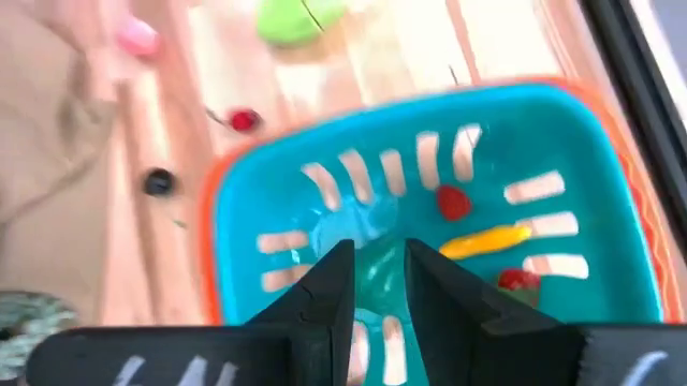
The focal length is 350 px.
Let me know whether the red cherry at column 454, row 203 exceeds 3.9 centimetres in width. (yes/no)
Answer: no
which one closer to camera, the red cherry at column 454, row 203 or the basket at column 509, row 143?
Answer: the basket
